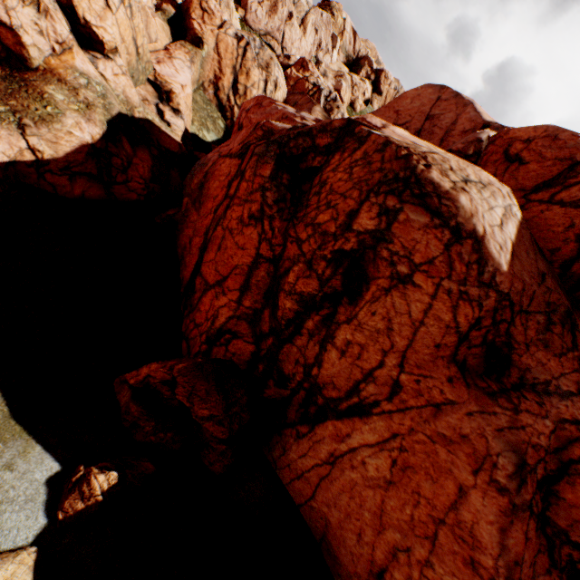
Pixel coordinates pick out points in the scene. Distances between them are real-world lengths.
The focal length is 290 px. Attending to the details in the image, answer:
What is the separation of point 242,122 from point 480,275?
15.2 meters

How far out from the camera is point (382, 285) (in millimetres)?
9242

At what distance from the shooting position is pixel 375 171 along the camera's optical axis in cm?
951

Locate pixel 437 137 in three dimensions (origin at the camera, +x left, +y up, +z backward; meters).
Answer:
(-15.04, 15.60, -29.62)

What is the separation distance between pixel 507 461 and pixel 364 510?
464 cm

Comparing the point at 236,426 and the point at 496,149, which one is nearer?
the point at 236,426

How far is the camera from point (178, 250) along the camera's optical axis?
16328mm

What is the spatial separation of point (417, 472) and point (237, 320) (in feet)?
25.5

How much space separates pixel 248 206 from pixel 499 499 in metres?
12.4

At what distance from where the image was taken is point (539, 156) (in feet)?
50.6

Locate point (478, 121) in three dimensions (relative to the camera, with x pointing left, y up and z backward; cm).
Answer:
(-1744, 1559, -2689)

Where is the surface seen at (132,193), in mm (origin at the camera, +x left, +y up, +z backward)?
(8844, 5429, -16312)

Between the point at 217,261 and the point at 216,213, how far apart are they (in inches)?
103

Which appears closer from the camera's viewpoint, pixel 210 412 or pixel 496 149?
pixel 210 412

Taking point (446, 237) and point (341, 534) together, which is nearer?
point (446, 237)

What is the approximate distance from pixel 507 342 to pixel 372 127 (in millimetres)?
9141

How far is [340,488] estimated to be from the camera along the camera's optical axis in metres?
10.0

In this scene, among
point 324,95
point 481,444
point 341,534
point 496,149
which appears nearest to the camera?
point 481,444

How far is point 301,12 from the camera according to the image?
41.8 meters

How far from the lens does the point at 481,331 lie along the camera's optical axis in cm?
917

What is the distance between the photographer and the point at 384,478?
947cm

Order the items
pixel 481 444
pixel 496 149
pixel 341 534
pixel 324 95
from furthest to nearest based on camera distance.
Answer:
1. pixel 324 95
2. pixel 496 149
3. pixel 341 534
4. pixel 481 444

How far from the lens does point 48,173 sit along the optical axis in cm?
1360
